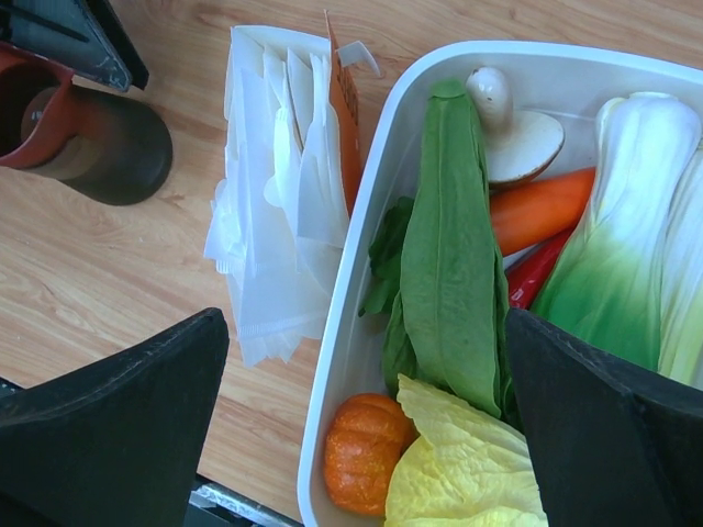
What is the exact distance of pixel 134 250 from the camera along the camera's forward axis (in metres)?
0.407

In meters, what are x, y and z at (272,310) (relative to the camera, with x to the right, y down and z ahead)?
(-0.050, 0.030, 0.301)

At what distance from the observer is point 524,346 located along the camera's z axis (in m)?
0.126

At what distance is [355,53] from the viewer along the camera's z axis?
0.283 metres

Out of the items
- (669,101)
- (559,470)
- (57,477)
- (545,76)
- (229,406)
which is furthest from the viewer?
(229,406)

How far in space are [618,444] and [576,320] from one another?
0.228 metres

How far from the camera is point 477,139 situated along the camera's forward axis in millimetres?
289

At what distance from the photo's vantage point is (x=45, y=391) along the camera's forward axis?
0.084 metres

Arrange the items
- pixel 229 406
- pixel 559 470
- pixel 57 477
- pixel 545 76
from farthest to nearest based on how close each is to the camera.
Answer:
1. pixel 229 406
2. pixel 545 76
3. pixel 559 470
4. pixel 57 477

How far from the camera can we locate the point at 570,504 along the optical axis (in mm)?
98

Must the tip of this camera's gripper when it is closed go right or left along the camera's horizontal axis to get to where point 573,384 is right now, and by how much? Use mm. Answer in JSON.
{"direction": "right", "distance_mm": 47}

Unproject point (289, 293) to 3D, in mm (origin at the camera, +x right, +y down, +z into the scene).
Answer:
(-40, 20, 308)

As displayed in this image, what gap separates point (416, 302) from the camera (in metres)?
0.308

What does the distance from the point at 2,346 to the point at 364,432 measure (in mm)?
340

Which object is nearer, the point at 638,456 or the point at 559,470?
the point at 638,456

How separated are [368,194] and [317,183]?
0.034 m

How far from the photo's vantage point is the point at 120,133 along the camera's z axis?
1.121 ft

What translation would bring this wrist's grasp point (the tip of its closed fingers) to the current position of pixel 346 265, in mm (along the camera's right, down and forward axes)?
(-2, -16, 148)

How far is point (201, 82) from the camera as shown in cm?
40.1

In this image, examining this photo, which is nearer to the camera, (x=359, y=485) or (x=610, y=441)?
(x=610, y=441)

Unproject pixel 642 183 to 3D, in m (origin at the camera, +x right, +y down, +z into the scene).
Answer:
(0.175, -0.048, 0.276)

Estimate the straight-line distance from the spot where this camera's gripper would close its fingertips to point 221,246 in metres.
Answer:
0.152

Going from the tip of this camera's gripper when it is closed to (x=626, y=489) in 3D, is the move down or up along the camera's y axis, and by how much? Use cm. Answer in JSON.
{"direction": "down", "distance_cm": 2.0}

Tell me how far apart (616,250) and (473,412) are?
0.135 metres

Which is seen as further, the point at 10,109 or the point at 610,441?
the point at 10,109

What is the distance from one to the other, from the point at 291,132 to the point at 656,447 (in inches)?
9.69

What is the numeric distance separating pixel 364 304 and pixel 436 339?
0.058 meters
